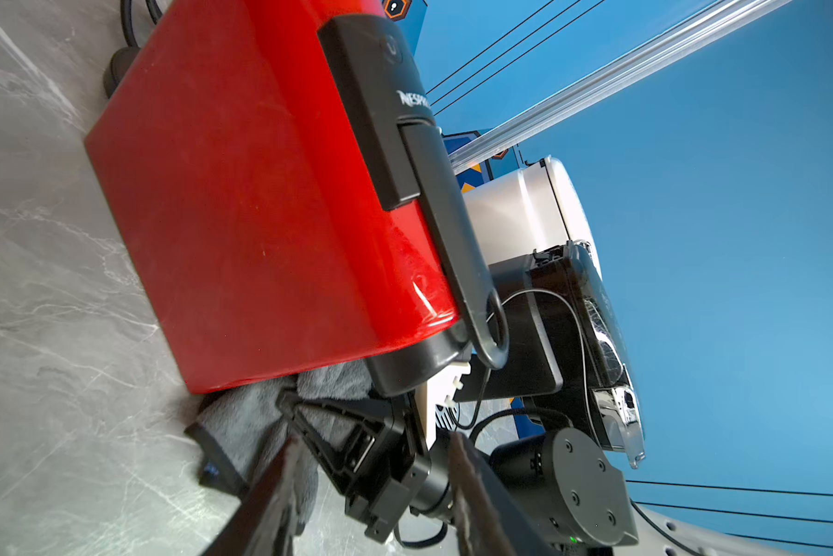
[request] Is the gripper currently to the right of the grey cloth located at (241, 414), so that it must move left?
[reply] yes
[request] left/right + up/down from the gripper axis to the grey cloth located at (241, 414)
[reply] The gripper should go 9.7 centimetres left and 9.4 centimetres down.
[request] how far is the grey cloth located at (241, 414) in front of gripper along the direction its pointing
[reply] 9.2 centimetres more.
